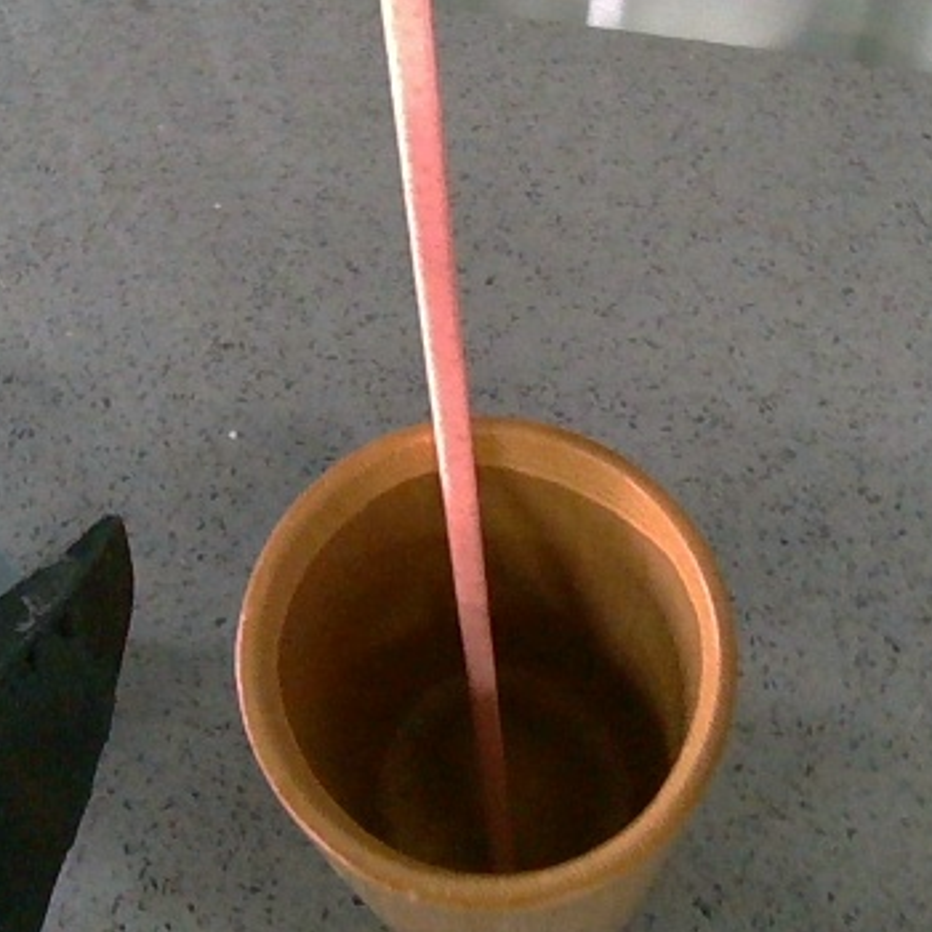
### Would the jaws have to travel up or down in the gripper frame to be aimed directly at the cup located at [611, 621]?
down

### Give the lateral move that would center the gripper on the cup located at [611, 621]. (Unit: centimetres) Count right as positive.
2.5

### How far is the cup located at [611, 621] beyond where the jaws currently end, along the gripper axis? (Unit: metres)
0.089

